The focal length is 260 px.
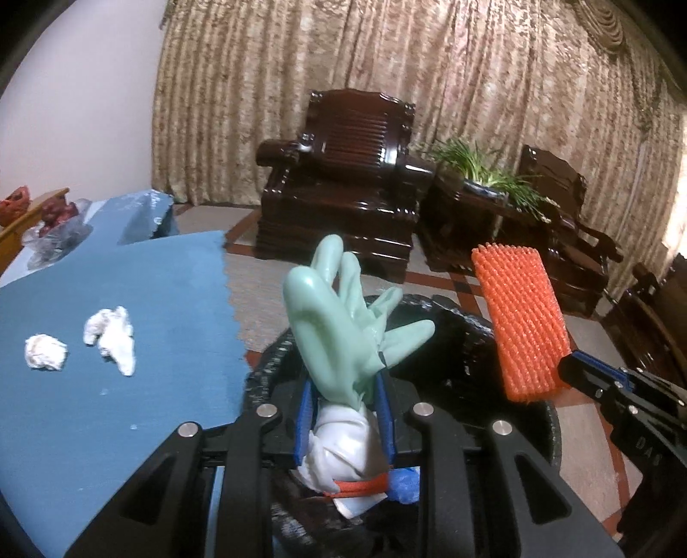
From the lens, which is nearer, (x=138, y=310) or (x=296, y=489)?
(x=296, y=489)

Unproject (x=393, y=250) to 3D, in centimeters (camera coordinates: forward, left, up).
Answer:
(125.8, -24.6, 19.8)

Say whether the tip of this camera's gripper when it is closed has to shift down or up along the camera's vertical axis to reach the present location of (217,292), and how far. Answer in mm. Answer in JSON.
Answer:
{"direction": "up", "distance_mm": 33}

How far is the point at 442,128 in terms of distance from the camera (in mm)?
1463

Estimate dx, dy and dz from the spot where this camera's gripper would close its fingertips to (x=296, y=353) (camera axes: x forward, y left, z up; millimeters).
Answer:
(135, 49, -30)

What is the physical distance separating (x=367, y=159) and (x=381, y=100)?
0.45m

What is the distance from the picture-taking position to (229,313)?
13.18 inches

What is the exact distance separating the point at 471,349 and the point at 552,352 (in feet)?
0.61

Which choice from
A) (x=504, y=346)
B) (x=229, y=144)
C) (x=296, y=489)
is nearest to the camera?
(x=504, y=346)

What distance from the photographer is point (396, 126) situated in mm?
1442

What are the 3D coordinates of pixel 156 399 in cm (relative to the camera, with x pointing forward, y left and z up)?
(20.6, 19.4, -11.2)

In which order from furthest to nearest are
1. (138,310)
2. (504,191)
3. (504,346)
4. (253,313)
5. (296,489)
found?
(504,191) > (253,313) > (138,310) > (296,489) > (504,346)

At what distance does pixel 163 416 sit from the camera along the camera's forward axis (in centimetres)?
19.3

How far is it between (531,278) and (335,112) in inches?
68.64

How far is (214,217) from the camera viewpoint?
5.879ft

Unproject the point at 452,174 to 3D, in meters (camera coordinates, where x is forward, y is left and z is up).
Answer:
(1.466, -0.699, 0.755)

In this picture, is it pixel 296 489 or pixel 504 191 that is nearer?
pixel 296 489

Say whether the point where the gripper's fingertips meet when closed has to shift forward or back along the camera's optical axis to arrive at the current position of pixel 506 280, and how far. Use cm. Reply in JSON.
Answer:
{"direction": "forward", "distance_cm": 4.9}

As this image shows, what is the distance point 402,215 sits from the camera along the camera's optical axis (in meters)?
1.17

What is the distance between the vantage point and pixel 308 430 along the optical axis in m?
0.08

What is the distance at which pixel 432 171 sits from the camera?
3.413 ft

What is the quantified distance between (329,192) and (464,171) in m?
0.82

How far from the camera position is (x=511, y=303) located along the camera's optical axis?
16.6cm

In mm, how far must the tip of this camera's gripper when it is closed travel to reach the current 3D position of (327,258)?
52

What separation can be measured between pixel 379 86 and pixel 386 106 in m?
0.22

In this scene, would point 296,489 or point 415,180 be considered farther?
point 415,180

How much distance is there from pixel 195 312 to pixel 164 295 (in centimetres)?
7.2
